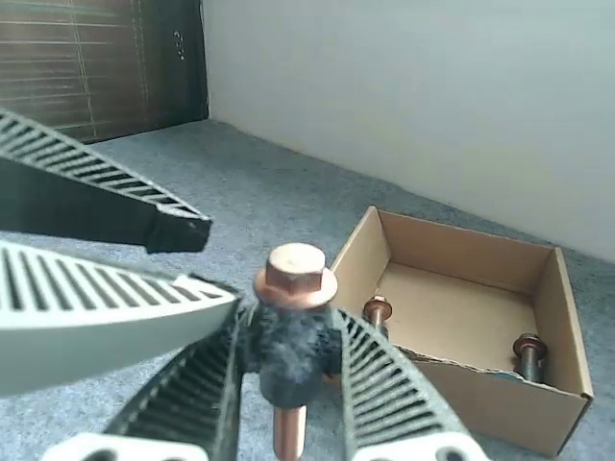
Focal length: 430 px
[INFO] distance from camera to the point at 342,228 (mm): 462
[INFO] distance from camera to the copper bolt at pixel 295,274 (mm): 102
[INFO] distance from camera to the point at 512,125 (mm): 434
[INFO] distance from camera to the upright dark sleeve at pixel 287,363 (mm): 108
